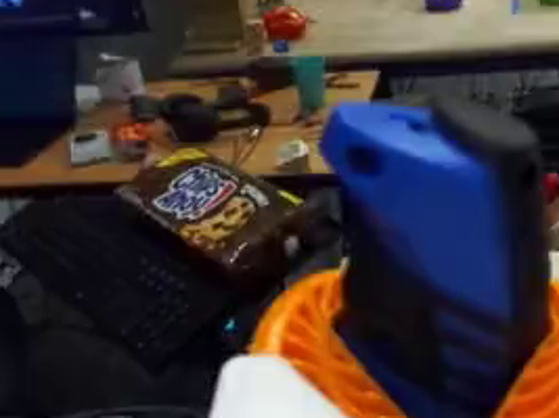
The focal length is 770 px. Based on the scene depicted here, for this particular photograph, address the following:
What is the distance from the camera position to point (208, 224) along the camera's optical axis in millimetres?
957

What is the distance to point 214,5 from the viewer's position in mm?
2144

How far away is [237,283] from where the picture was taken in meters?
0.900

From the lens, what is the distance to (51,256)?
1.117 metres

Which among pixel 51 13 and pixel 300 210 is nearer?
pixel 300 210

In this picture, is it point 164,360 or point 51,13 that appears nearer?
point 164,360

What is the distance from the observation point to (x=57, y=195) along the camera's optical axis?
4.974 feet

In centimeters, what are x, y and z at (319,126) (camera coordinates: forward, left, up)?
(161.0, -8.5, 17.0)

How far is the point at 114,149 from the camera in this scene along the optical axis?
1.613 metres

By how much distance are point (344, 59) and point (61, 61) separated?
66.7cm

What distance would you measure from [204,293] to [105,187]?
621mm

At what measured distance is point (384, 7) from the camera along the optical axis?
97.55 inches

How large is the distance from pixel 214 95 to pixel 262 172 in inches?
18.84

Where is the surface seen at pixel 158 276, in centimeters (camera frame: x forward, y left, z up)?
(97.4, 14.3, -8.4)

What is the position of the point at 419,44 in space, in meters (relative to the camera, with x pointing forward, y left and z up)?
(2.034, -0.373, 0.438)

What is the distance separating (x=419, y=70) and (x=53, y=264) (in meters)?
1.203

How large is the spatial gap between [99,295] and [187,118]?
0.656 metres

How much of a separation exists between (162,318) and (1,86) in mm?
1133

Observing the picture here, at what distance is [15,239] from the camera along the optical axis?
1.188 metres

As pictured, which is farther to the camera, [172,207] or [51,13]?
[51,13]

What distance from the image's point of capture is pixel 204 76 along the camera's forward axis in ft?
6.691
